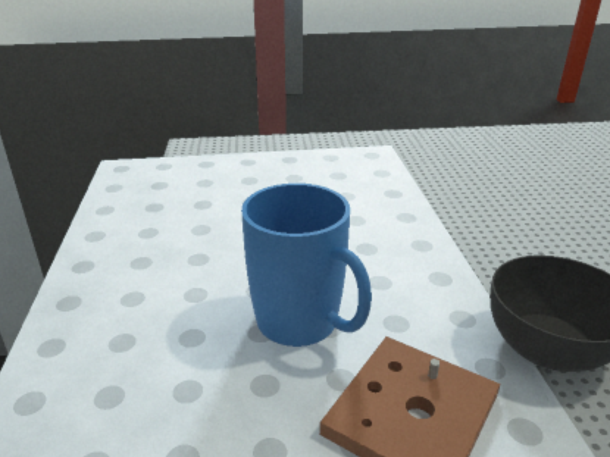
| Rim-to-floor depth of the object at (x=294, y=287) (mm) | 109 mm |
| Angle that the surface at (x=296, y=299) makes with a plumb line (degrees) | 3 degrees |
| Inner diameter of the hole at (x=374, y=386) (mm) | 11 mm |
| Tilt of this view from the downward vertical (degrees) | 59 degrees |
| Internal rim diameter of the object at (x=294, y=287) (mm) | 78 mm |
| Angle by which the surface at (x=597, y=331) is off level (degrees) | 50 degrees |
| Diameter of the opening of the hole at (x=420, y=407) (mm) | 20 mm |
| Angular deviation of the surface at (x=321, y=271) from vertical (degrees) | 1 degree |
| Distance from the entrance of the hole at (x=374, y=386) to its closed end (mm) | 9 mm |
